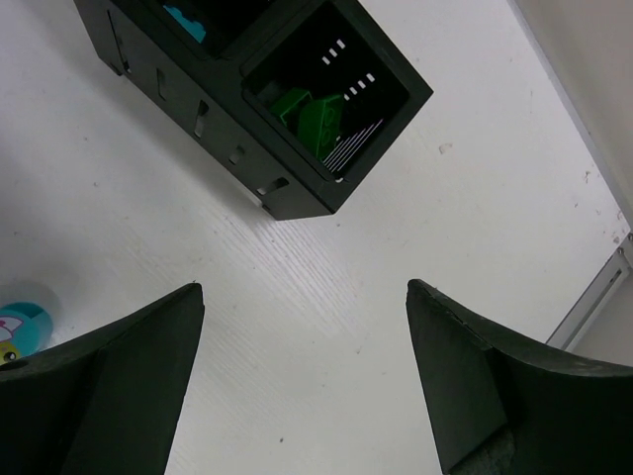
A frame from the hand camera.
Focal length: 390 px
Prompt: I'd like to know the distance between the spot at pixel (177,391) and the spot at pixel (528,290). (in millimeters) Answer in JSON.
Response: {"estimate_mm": 444}

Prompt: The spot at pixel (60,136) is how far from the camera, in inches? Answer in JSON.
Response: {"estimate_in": 11.4}

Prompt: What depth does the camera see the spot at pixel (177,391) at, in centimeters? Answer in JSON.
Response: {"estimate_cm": 12.1}

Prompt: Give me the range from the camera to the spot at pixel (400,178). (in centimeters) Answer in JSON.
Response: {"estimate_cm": 39.1}

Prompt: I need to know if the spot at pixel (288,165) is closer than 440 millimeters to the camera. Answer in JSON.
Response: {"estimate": true}

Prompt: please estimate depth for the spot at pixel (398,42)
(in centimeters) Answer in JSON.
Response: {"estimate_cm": 38.7}

